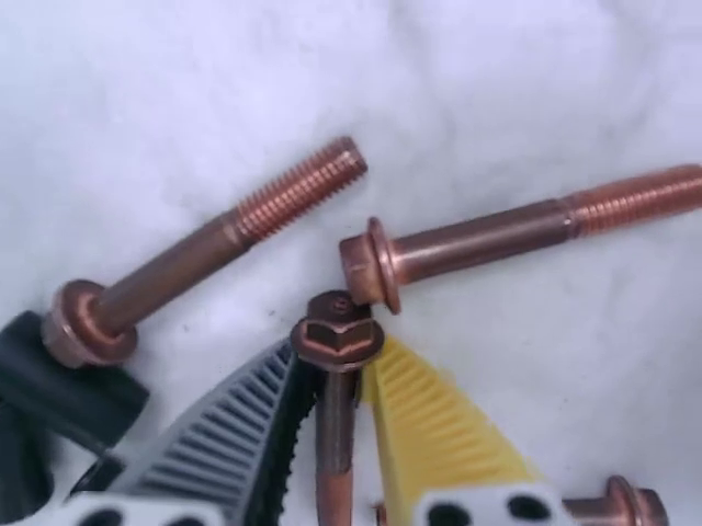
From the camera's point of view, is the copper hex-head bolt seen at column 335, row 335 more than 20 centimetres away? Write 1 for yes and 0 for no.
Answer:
0
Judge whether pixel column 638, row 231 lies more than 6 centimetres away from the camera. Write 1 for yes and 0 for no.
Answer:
1
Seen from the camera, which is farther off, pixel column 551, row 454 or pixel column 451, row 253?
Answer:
Pixel column 551, row 454.
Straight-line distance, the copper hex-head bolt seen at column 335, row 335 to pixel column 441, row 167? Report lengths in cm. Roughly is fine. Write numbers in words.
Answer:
Five centimetres.
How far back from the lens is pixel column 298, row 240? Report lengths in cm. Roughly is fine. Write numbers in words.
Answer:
Thirteen centimetres.
